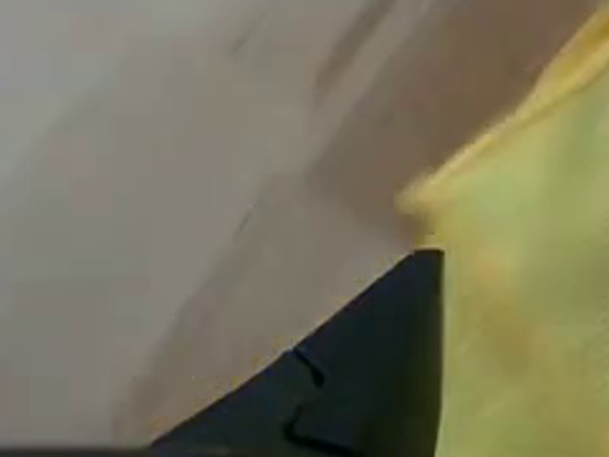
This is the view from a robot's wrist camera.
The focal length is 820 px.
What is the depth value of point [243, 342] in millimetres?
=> 154mm.
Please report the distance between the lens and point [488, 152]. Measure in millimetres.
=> 166mm.
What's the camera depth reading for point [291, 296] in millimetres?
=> 157mm.
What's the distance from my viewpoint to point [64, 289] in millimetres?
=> 161mm.
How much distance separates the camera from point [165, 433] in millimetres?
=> 147mm.
